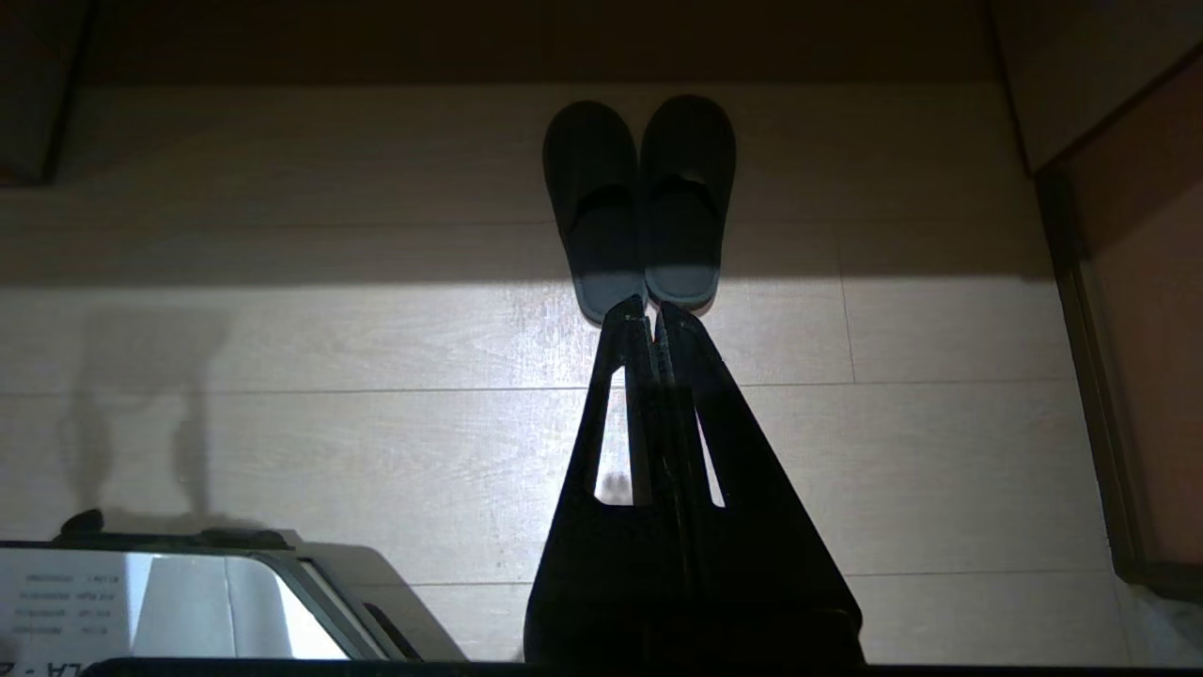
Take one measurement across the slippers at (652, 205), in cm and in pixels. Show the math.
Actual size ≈ 20.3 cm
Endpoints: (554, 219), (730, 195)
Size in pixels = √((730 − 554)² + (219 − 195)²) = 178 px
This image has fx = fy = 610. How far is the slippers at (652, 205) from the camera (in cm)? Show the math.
Distance = focal length × actual size ÷ size in pixels = 610 × 20.3 ÷ 178 = 69.6 cm
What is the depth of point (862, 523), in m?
0.61
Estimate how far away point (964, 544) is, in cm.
60.9
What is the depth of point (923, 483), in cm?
62.5
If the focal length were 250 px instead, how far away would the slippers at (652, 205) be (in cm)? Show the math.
Distance = focal length × actual size ÷ size in pixels = 250 × 20.3 ÷ 178 = 28.5 cm
